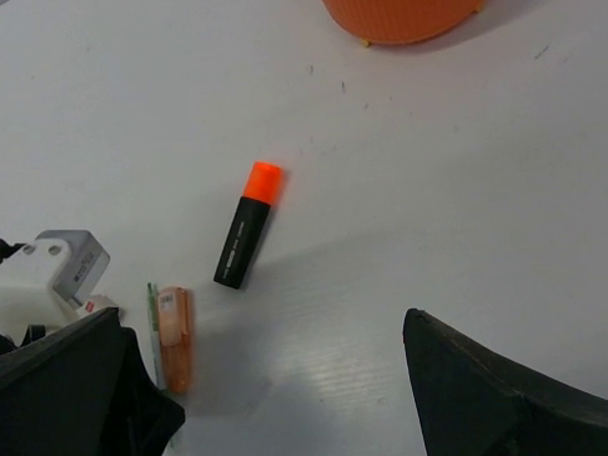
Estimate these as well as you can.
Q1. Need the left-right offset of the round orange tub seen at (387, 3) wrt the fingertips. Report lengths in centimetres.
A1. 7.8 centimetres right

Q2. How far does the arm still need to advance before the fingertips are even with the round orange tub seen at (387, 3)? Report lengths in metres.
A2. 0.272 metres

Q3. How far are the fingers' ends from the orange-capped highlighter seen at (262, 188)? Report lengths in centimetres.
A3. 25.6 centimetres

